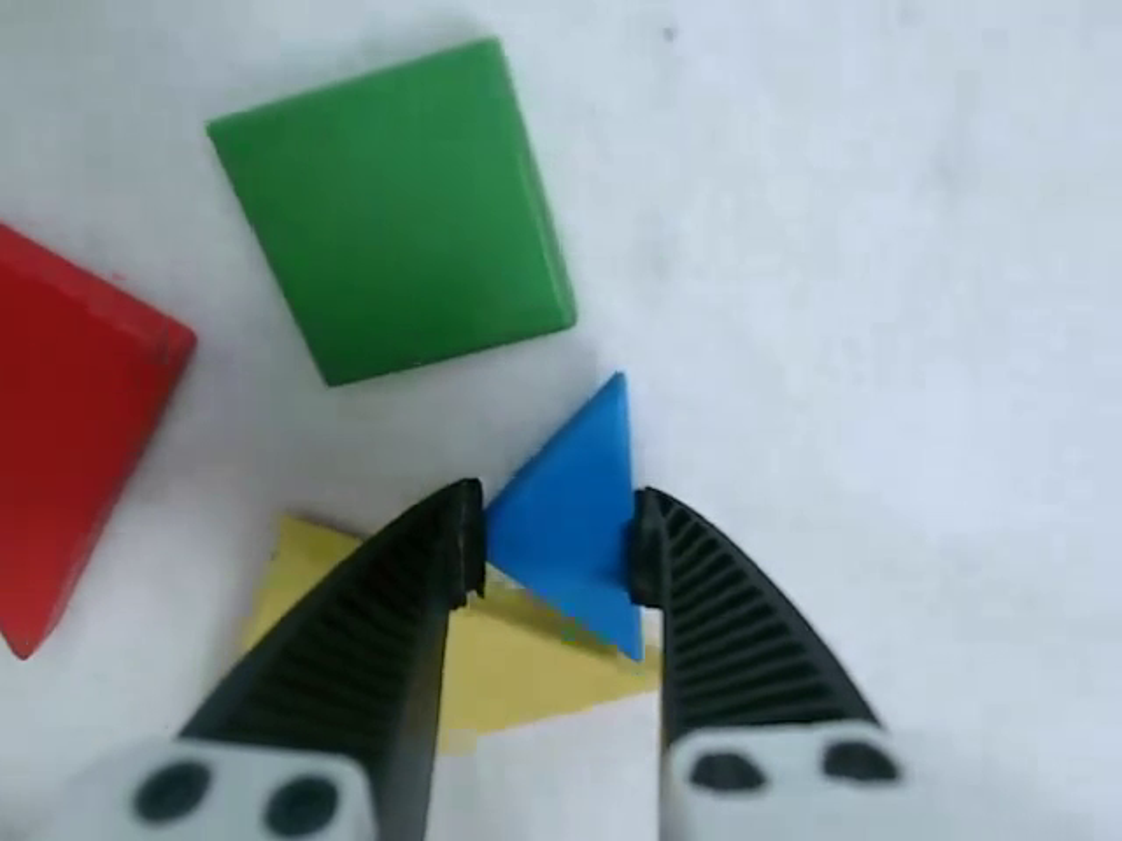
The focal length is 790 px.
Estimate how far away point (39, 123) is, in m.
0.103
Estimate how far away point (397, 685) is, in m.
0.089
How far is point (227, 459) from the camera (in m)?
0.123
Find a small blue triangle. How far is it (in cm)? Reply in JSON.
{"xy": [579, 482], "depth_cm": 11.6}
